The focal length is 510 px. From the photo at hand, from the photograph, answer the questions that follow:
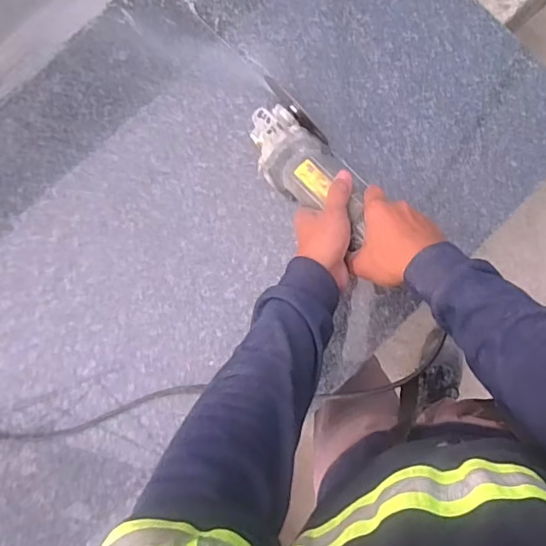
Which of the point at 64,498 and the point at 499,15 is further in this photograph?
the point at 64,498

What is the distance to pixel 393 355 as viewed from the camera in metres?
1.33

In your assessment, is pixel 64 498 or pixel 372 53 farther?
pixel 64 498

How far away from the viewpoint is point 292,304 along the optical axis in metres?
0.47

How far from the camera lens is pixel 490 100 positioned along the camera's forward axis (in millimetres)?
602

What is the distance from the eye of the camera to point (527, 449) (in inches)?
14.34

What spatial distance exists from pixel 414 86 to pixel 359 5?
13.1cm

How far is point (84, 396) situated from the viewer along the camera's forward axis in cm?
69.5

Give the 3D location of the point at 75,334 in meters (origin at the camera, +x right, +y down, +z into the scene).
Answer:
(-0.229, 0.072, 0.704)

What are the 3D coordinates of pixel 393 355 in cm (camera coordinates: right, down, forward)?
(33.0, 22.0, 132.7)

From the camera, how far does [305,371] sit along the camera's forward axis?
446 mm

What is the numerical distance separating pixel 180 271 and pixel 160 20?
333mm

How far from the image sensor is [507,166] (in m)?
0.60

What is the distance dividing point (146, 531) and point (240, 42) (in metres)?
0.57

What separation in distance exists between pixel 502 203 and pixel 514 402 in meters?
0.32

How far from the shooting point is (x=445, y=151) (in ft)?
2.01

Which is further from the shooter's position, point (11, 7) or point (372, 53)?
point (11, 7)

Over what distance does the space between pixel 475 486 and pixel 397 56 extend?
532 millimetres

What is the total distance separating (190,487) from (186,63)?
0.54 meters

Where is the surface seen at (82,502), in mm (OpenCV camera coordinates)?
(-213, 272, 694)

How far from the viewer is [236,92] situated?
67.3cm
